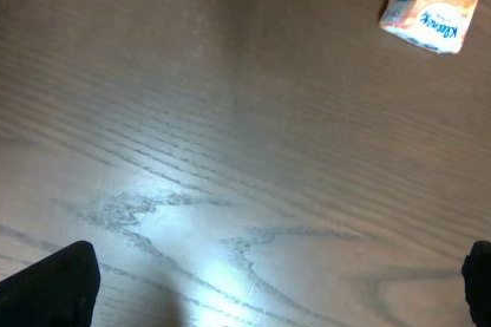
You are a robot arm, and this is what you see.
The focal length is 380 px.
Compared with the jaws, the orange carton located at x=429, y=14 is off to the right.
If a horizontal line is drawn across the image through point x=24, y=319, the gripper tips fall above it.
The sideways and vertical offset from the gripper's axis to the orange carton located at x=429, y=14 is 10 cm right and 3 cm up.
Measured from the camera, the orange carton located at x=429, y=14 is 25 cm away.
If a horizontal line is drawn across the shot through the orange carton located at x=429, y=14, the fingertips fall below it.
